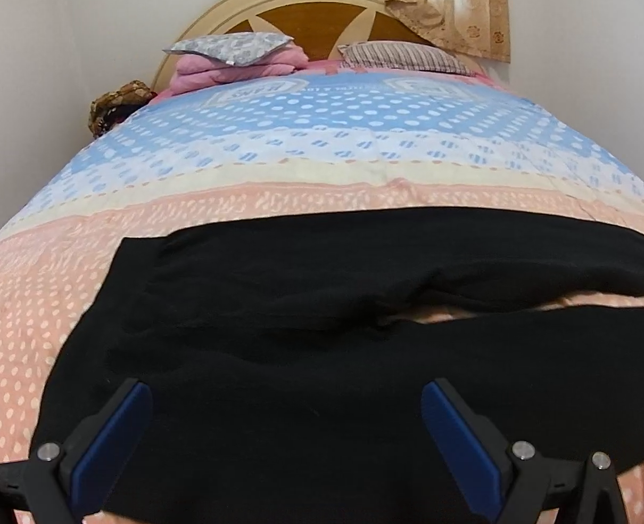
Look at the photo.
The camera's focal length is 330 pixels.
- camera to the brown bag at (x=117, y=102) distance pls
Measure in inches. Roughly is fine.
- Approximately 50 inches
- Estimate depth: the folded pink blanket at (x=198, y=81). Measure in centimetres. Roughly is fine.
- Approximately 110 centimetres
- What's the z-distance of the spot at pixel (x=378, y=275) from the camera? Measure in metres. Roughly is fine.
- Approximately 0.25 metres
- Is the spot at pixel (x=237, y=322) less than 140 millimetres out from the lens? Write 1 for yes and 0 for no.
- 0
